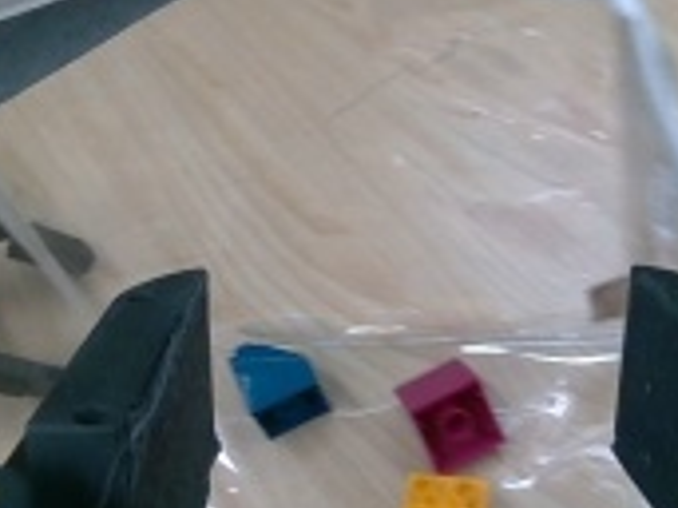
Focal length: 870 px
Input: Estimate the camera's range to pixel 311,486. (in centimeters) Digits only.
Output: 36.1
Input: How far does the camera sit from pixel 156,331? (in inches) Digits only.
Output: 3.4
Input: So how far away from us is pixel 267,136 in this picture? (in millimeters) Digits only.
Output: 472
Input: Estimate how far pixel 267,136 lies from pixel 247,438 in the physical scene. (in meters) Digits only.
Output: 0.172
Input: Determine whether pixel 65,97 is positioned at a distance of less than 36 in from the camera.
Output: yep
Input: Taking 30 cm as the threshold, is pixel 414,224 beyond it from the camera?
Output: yep
